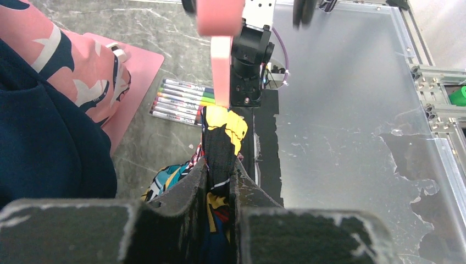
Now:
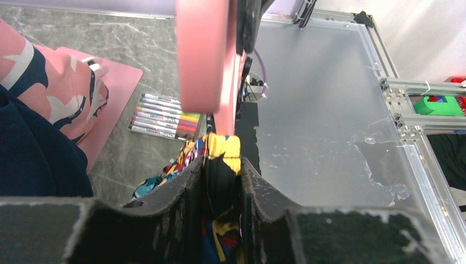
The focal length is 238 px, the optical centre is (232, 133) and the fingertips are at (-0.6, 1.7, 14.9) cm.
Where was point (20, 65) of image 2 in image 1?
[48, 49]
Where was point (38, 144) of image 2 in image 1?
[65, 125]
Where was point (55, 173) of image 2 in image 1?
[81, 154]
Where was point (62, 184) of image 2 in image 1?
[88, 165]
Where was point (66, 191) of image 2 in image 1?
[92, 172]
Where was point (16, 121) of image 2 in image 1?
[45, 103]
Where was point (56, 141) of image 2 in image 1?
[82, 123]
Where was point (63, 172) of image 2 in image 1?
[88, 153]
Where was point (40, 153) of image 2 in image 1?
[68, 134]
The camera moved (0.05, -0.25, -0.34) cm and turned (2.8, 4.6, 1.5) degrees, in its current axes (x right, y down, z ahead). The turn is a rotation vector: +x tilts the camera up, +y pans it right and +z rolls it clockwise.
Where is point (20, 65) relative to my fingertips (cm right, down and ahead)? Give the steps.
Same point in image 1: (48, 49)
Lens distortion: small
Without the rotation = (48, 49) rotated by (-2.8, -4.6, -1.5) degrees = (17, 62)
Disparity in x = 17 - 20 = -3 px, too small to triangulate
Estimated depth ≈ 25.6 cm
Right of the camera ≈ -23.1 cm
Down from the camera ≈ -7.4 cm
From the fingertips = (right, down, depth) - fingertips = (-23.1, -7.4, 25.6) - (-0.6, 1.7, 14.9) = (-22.5, -9.1, 10.7) cm
Would the fingertips close on that exact spot? no
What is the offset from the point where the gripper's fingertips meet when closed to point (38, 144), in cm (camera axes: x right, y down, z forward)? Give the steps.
Same point in image 1: (65, 125)
Lens distortion: small
Without the rotation = (65, 125) rotated by (-2.8, -4.6, -1.5) degrees = (35, 141)
Disparity in x = 35 - 38 = -3 px, too small to triangulate
Estimated depth ≈ 23.0 cm
Right of the camera ≈ -19.1 cm
Down from the camera ≈ 1.1 cm
From the fingertips = (right, down, depth) - fingertips = (-19.1, 1.1, 23.0) - (-0.6, 1.7, 14.9) = (-18.5, -0.6, 8.1) cm
Would the fingertips close on that exact spot? no
